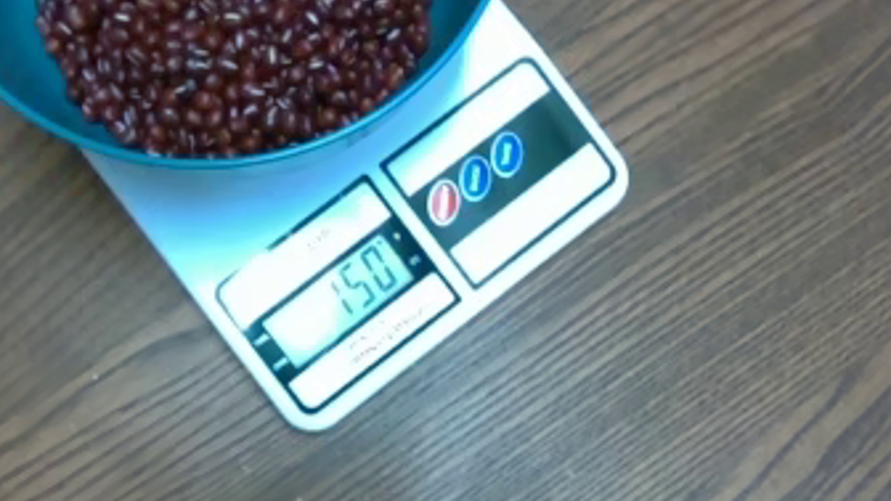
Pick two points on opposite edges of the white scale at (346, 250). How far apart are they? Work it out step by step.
Real size ≈ 15.1 cm
Edge pixels: (198, 300), (537, 44)
Apparent size = √((537 - 198)² + (300 - 44)²) = 425 px
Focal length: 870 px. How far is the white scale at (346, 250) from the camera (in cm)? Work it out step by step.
Depth = focal length · real size / apparent size = 870 · 15.1 / 425 = 30.9 cm
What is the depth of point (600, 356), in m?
0.32
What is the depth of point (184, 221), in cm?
29.9
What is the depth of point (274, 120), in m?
0.26
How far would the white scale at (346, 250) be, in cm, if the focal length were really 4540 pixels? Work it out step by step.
Depth = focal length · real size / apparent size = 4540 · 15.1 / 425 = 161.3 cm
